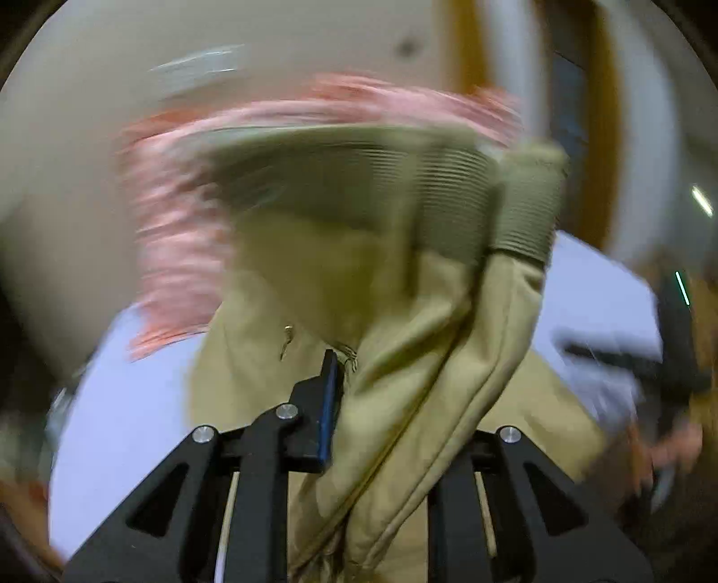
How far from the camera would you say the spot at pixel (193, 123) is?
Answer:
38.3 cm
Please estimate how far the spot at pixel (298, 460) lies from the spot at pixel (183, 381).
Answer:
33.4 cm
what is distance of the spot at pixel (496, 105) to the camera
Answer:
48.7 cm
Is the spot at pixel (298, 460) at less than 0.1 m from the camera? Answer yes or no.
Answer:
Yes
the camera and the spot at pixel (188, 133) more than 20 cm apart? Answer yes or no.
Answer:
Yes
